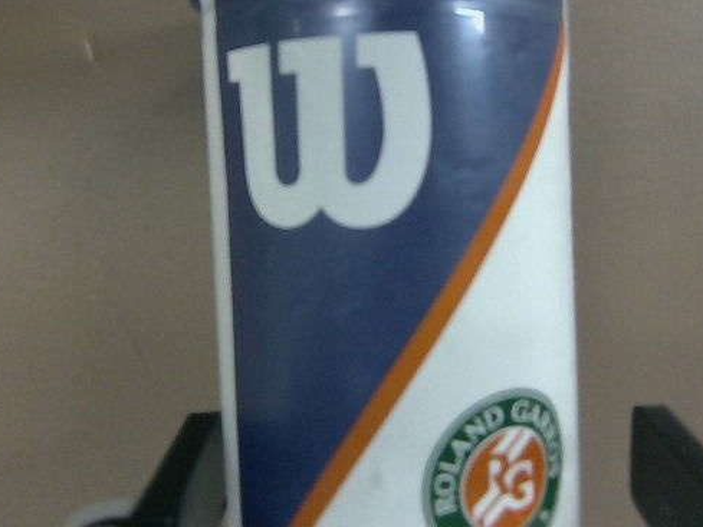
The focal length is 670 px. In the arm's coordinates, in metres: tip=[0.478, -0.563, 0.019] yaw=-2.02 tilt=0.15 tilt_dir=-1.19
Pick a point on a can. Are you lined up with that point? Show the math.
Can: at (386, 45)
Where the gripper would land: (409, 396)
Gap right in the picture ≈ -0.014 m
Gap up in the picture ≈ 0.079 m
Picture right, in the arm's axes = (cos(yaw), sin(yaw)) = (cos(-2.02), sin(-2.02)) = (-0.434, -0.901)
Picture up, in the arm's axes = (-sin(yaw), cos(yaw)) = (0.901, -0.434)
Move = gap right · picture right + gap up · picture up = -0.014 · (-0.434, -0.901) + 0.079 · (0.901, -0.434) = (0.077, -0.022) m
Goal = tip + move = (0.478, -0.563) + (0.077, -0.022) = (0.555, -0.585) m
Length of the move = √(0.077² + (-0.022)²) = 0.080 m
Lined up (within 0.02 m)? 0.080 ≥ 0.02, so no
